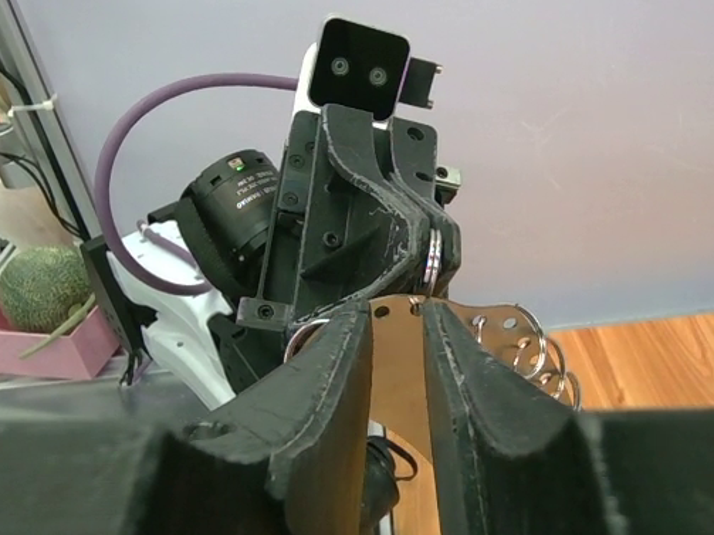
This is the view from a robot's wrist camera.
delta depth the surface at <696, 182> vs the surface at <321, 521>? (in m) Number only. Answer: 0.600
What depth would a depth sensor at the camera report for the surface at <169, 149>? (in m) Number only. Answer: 0.644
Can you tell me whether the surface at <375, 500> or the surface at <212, 132> is closer to the camera? Answer: surface at <375, 500>
Tell me whether the surface at <569, 223> is closer to the camera than the surface at <283, 376>. Answer: no
